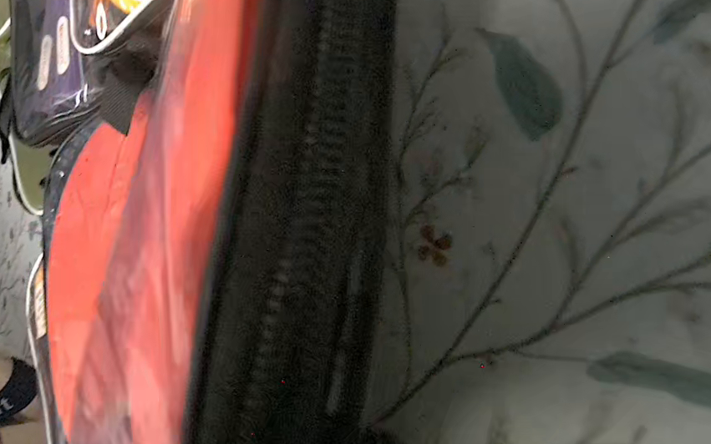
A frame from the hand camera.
### From where the camera sits, does the spot at x=645, y=264 lie nearer than the spot at x=458, y=439?
Yes.

### Which is closer to the camera if you compare the spot at x=24, y=175 and the spot at x=432, y=217?
The spot at x=432, y=217.

### What's the camera's distance to the spot at x=74, y=0?
27.4 cm.

### Compute the depth of the spot at x=435, y=406 in camera coordinates.
18.9 cm.

### Could you estimate how far the spot at x=583, y=146 is from the camera?
15.9 cm.

### If you stretched a string from the spot at x=74, y=0 straight to the spot at x=24, y=175, how long would it be?
15.1 cm.

### How far from the spot at x=435, y=406 is the spot at x=432, y=217?
5.2 cm.

